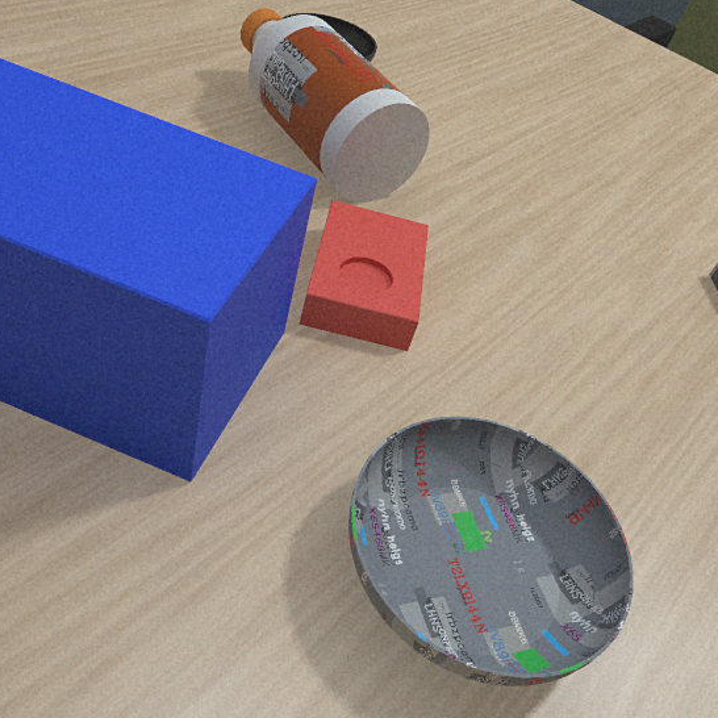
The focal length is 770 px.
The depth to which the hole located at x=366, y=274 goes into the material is 0.4 centimeters.
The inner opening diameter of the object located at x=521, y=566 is 10.1 centimeters.
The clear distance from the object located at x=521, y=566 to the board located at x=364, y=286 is 6.1 centimeters.
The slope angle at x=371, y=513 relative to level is 39 deg.
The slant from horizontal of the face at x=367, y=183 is 90 deg.
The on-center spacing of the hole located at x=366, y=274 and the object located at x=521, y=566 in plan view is 14.5 centimeters.
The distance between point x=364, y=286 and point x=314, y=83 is 13.1 centimeters.
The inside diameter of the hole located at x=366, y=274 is 2.7 centimeters.
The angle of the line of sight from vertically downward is 46 deg.
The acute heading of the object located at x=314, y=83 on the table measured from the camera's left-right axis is 58 deg.
